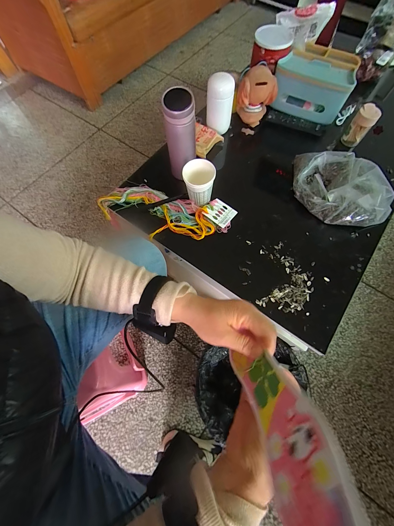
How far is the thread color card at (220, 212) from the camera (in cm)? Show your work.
Endpoints: (204, 206), (228, 225)
True span ≈ 7.5 cm
Span in pixels = sqrt((228 - 204)^2 + (225 - 206)^2) = 31 px
Focal length ≈ 210 px
Depth = focal length * true span / span in pixels = 210 * 7.5 / 31 = 50.8 cm
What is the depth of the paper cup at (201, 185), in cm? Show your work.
Endpoints: (199, 158), (199, 206)
True span ≈ 11.2 cm
Span in pixels = 206 - 158 = 48 px
Depth = focal length * true span / span in pixels = 210 * 11.2 / 48 = 49.0 cm
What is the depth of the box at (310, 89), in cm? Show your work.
Endpoints: (276, 66), (354, 87)
True span ≈ 22.7 cm
Span in pixels = sqrt((354 - 276)^2 + (87 - 66)^2) = 81 px
Depth = focal length * true span / span in pixels = 210 * 22.7 / 81 = 58.9 cm
